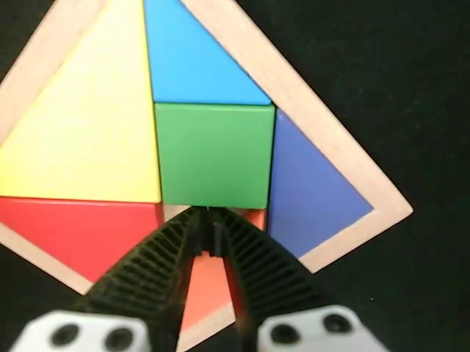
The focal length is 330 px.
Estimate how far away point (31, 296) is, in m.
0.149
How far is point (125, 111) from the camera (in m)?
0.109
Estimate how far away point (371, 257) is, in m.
0.137
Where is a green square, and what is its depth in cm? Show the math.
Pixel: (214, 147)
Edges: (159, 154), (270, 157)
Size in the image = √((270 - 159)² + (157 - 154)²) = 111 px
Real size ≈ 3.9 cm
Distance = focal length × real size / size in the image = 330 × 3.9 / 111 = 11.6 cm
